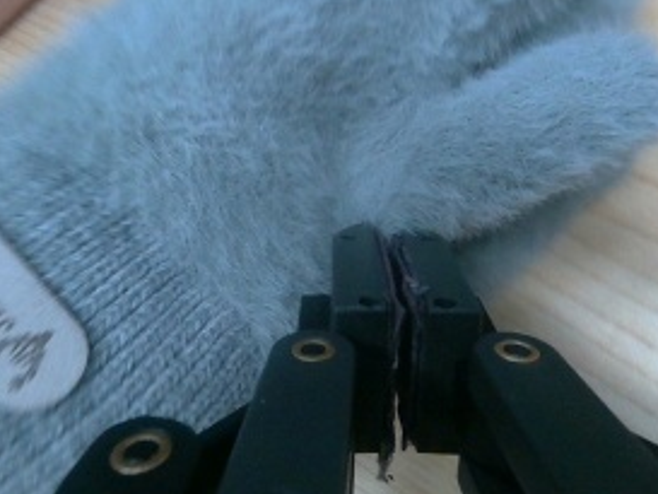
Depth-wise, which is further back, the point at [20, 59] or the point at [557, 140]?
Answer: The point at [20, 59].
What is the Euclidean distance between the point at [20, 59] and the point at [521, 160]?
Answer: 20.8 centimetres.
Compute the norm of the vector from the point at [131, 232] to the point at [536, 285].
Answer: 10.0 centimetres.
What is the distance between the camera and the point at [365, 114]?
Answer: 13.2 centimetres.
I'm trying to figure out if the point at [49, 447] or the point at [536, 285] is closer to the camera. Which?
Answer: The point at [49, 447].
